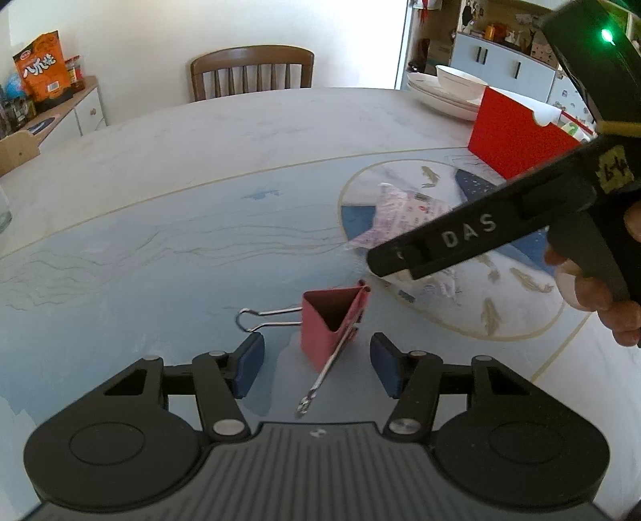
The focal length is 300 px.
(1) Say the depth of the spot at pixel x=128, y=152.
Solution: 33.4 centimeters.
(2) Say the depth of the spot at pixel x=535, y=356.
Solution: 17.0 centimeters.
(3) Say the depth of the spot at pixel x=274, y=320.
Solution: 18.4 centimeters.
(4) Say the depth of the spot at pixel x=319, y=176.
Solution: 29.7 centimeters.
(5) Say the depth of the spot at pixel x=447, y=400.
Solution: 14.8 centimeters.
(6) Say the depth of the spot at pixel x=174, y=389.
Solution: 8.7 centimeters.
